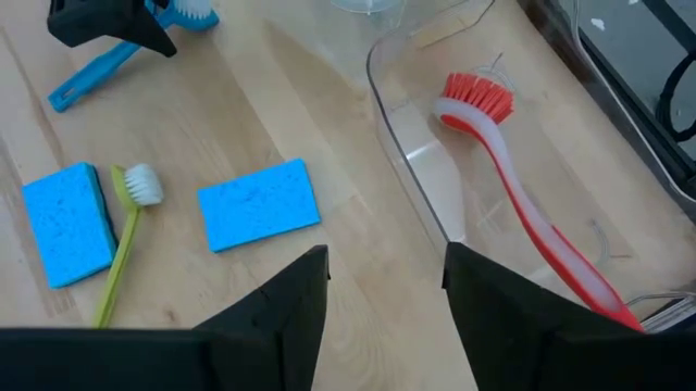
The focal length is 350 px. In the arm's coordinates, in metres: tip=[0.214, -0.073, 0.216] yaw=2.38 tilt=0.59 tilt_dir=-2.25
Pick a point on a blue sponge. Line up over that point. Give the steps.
Blue sponge: at (259, 205)
Going straight down, the gripper lands at: (374, 272)
Gap right in the picture ≈ -0.105 m
Gap up in the picture ≈ 0.059 m
Picture right, in the arm's axes = (cos(yaw), sin(yaw)) = (cos(2.38), sin(2.38)) = (-0.724, 0.690)
Picture up, in the arm's axes = (-sin(yaw), cos(yaw)) = (-0.690, -0.724)
Move = gap right · picture right + gap up · picture up = -0.105 · (-0.724, 0.690) + 0.059 · (-0.690, -0.724) = (0.035, -0.115) m
Target = tip + move = (0.214, -0.073) + (0.035, -0.115) = (0.249, -0.188) m
Distance to move = √(0.035² + (-0.115)²) = 0.120 m
Lined up to begin with (within 0.02 m)? 0.120 ≥ 0.02, so no
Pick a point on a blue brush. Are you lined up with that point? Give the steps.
Blue brush: at (199, 20)
Going straight down, the gripper lands at: (374, 272)
Gap right in the picture ≈ -0.176 m
Gap up in the picture ≈ 0.254 m
Picture right, in the arm's axes = (cos(yaw), sin(yaw)) = (cos(2.38), sin(2.38)) = (-0.724, 0.690)
Picture up, in the arm's axes = (-sin(yaw), cos(yaw)) = (-0.690, -0.724)
Move = gap right · picture right + gap up · picture up = -0.176 · (-0.724, 0.690) + 0.254 · (-0.690, -0.724) = (-0.048, -0.305) m
Target = tip + move = (0.214, -0.073) + (-0.048, -0.305) = (0.166, -0.378) m
Distance to move = √((-0.048)² + (-0.305)²) = 0.309 m
Lined up (within 0.02 m)? 0.309 ≥ 0.02, so no
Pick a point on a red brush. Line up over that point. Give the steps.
Red brush: at (474, 103)
Going straight down, the gripper lands at: (374, 272)
Gap right in the picture ≈ 0.090 m
Gap up in the picture ≈ 0.144 m
Picture right, in the arm's axes = (cos(yaw), sin(yaw)) = (cos(2.38), sin(2.38)) = (-0.724, 0.690)
Picture up, in the arm's axes = (-sin(yaw), cos(yaw)) = (-0.690, -0.724)
Move = gap right · picture right + gap up · picture up = 0.090 · (-0.724, 0.690) + 0.144 · (-0.690, -0.724) = (-0.165, -0.042) m
Target = tip + move = (0.214, -0.073) + (-0.165, -0.042) = (0.049, -0.115) m
Distance to move = √((-0.165)² + (-0.042)²) = 0.170 m
Lined up to begin with (within 0.02 m)? 0.170 ≥ 0.02, so no
